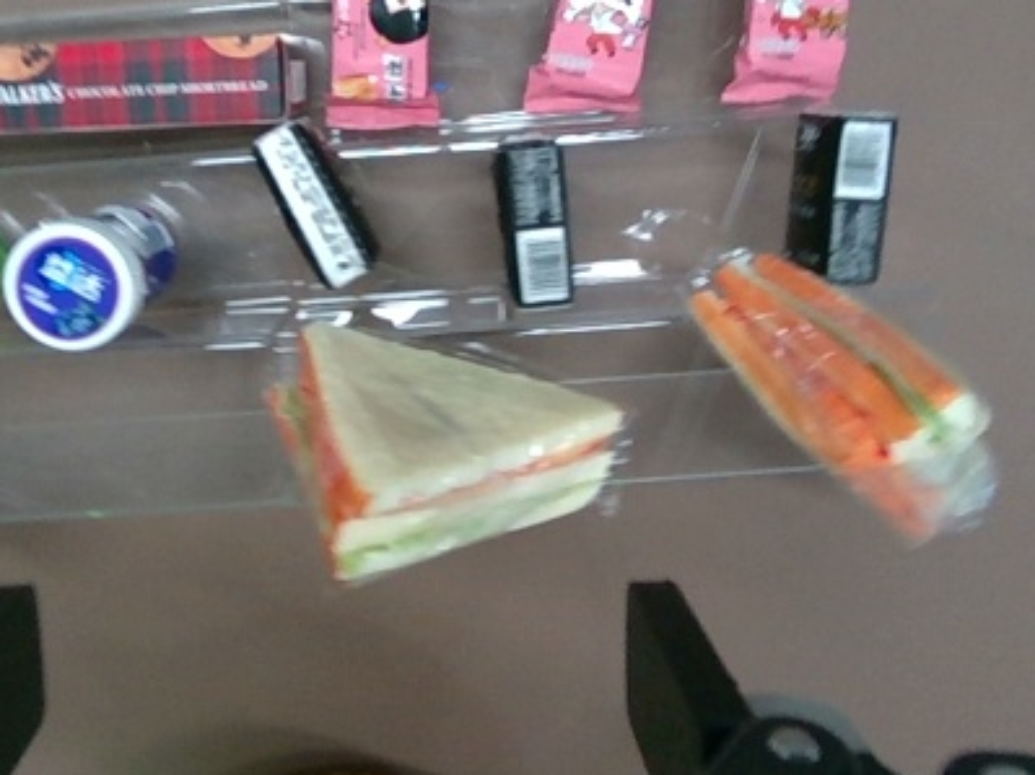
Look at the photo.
How much is the width of the sandwich at <426, 454> in millimetres? No need to be exact.
129
At what distance from the camera does the sandwich at <426, 454> appear in millimetres? No need to be exact.
357
